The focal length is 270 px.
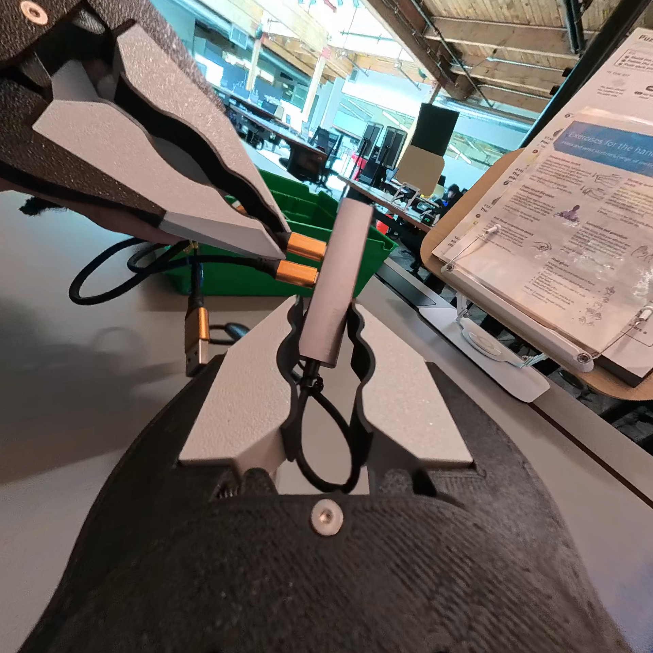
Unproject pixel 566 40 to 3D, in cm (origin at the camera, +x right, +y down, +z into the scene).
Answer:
(353.1, -420.7, 403.2)

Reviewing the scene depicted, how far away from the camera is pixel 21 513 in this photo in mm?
121

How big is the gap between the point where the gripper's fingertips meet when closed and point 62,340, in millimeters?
189

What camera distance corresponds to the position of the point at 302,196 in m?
0.491

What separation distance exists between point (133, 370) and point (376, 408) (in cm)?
19.2

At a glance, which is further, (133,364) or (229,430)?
(133,364)

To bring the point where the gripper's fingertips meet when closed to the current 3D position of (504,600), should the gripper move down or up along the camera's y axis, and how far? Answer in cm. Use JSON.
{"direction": "down", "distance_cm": 5.5}

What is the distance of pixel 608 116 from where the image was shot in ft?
1.249

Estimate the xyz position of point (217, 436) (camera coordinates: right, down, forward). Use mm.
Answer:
(-27, 27, 68)

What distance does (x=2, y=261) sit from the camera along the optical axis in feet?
0.731

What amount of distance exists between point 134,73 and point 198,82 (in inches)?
1.02

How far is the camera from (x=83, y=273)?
216 mm

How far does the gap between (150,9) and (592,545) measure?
45.9 centimetres

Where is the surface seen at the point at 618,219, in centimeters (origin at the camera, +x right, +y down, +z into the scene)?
(36.7, -13.4, 34.4)

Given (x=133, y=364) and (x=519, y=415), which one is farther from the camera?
(x=519, y=415)

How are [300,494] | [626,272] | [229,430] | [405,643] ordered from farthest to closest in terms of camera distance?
[626,272], [300,494], [229,430], [405,643]

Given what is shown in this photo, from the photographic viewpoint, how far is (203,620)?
39 mm

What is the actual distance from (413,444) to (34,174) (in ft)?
0.450

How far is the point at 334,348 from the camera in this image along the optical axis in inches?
5.17

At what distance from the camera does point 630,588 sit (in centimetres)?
22.0

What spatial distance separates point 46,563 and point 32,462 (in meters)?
0.048

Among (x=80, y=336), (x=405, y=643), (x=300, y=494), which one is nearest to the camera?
(x=405, y=643)

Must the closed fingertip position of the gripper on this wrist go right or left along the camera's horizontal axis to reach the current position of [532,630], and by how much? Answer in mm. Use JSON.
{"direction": "right", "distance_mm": 29}

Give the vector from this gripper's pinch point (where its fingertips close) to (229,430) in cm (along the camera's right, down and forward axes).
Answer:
(-2.5, 4.1, -8.3)

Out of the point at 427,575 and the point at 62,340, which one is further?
the point at 62,340

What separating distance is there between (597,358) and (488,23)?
7.174 meters

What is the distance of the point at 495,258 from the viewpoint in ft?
1.281
